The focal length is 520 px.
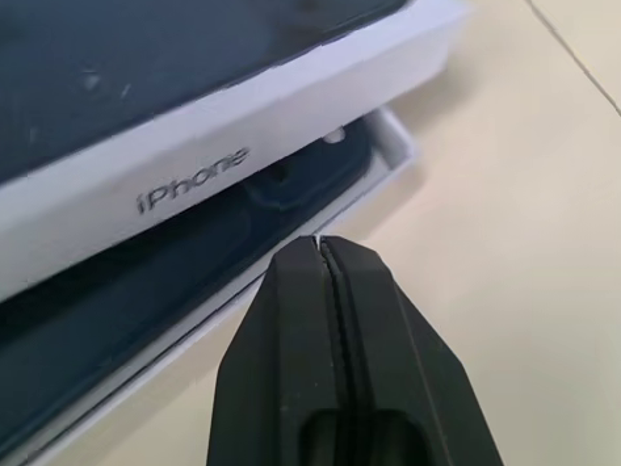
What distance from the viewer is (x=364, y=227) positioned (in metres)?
0.168

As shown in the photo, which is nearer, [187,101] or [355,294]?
[355,294]

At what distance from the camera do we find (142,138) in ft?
0.329

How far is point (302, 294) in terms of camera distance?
0.240ft

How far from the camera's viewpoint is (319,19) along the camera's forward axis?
123mm

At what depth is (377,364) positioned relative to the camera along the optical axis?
0.210ft

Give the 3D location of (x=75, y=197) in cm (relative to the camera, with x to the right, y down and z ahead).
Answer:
(-4.5, -0.7, 9.6)

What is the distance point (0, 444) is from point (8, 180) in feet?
0.199

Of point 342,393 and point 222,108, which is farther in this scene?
point 222,108

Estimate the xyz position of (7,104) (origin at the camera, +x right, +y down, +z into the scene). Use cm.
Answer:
(-5.7, -2.4, 9.3)

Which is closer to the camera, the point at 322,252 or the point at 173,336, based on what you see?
the point at 322,252

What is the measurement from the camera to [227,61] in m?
0.111

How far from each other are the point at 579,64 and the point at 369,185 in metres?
0.122

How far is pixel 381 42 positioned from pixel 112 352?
100 millimetres

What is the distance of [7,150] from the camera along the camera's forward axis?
8.9cm

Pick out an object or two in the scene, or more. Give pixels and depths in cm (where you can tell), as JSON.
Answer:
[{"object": "lid", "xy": [122, 62], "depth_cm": 10.1}, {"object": "phone", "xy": [58, 351]}]

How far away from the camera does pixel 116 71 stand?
10.0cm

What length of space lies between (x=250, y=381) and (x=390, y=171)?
116 mm
